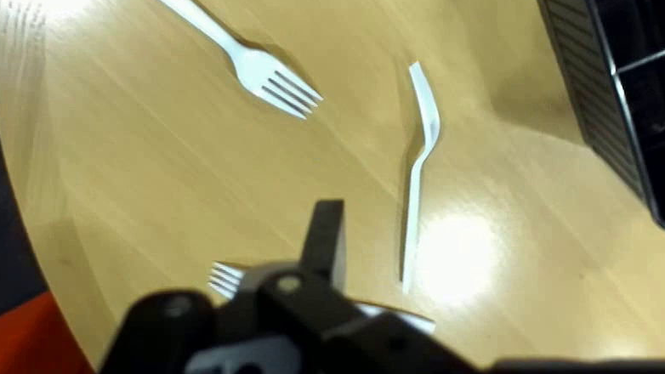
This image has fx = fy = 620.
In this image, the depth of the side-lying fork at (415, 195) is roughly 415 mm.
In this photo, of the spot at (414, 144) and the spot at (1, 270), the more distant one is the spot at (1, 270).
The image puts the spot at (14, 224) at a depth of 1045 mm.
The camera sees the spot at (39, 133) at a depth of 391 mm.
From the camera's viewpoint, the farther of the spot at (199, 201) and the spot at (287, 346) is the spot at (199, 201).
